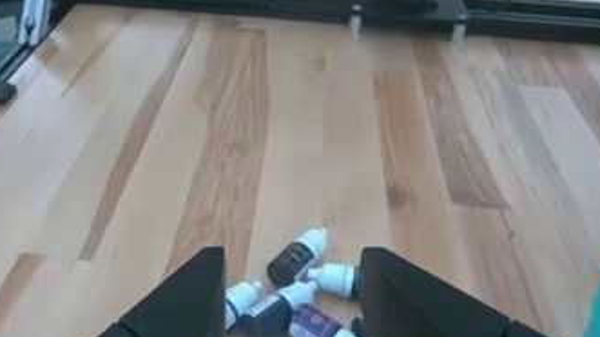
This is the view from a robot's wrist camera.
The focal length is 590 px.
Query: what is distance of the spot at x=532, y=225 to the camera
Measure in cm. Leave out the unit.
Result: 40.2
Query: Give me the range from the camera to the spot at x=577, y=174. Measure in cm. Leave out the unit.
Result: 45.3
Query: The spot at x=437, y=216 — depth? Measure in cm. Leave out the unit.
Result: 39.9
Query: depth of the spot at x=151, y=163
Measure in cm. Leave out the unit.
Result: 41.4
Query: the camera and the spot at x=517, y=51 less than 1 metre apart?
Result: Yes.
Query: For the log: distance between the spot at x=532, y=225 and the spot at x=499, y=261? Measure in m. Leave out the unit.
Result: 0.047
